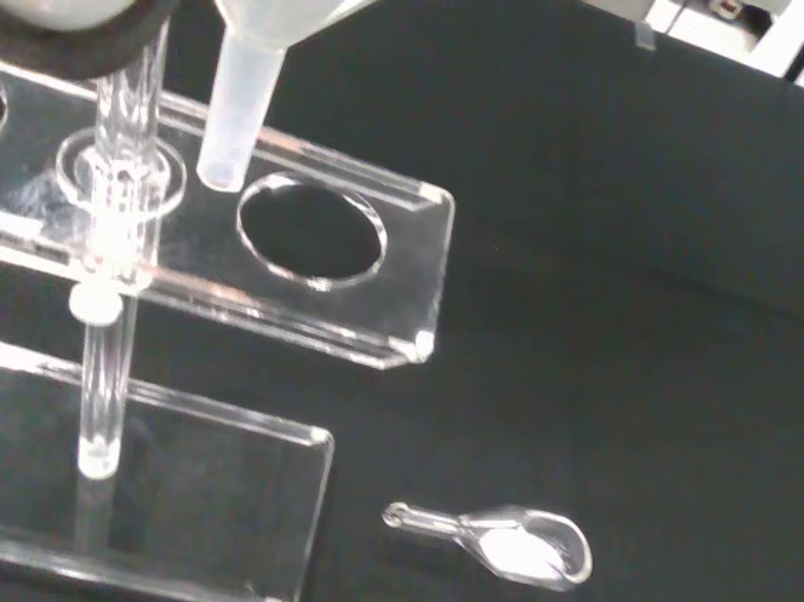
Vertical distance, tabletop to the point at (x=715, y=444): 0 millimetres.
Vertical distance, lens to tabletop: 381 millimetres.
